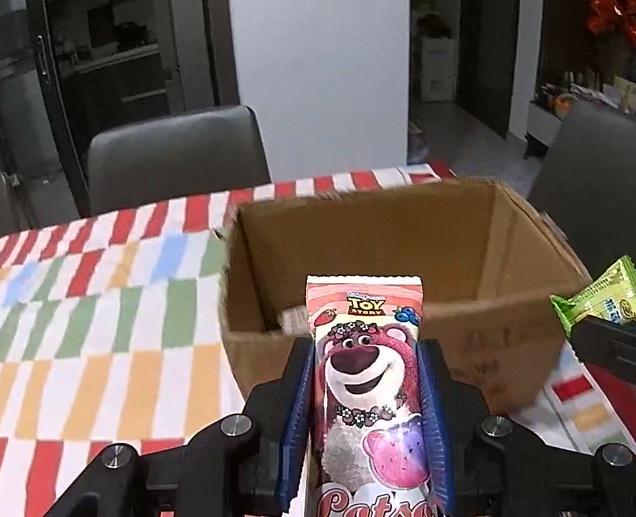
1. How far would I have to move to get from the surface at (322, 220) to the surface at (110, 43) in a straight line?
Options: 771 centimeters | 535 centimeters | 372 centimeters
372 centimeters
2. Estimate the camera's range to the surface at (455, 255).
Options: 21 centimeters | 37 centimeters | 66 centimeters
37 centimeters
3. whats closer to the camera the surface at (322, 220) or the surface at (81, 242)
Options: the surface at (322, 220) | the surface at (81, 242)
the surface at (322, 220)
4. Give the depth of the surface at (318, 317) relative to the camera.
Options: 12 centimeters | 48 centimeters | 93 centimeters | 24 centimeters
12 centimeters
